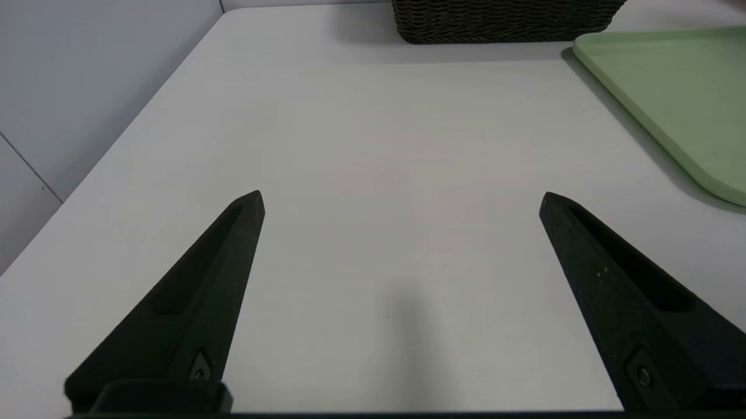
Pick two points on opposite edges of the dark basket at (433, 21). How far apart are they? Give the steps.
Actual size ≈ 23.4 cm
Edges: (396, 21), (610, 21)
Apparent size = 610 - 396 = 214 px
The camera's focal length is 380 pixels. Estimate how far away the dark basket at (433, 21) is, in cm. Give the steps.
Depth = focal length * actual size / apparent size = 380 * 23.4 / 214 = 41.6 cm
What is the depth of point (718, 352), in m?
0.065
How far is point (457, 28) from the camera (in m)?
0.415
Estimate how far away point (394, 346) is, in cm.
18.0
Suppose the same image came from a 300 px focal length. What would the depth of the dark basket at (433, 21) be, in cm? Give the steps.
Depth = focal length * actual size / apparent size = 300 * 23.4 / 214 = 32.8 cm
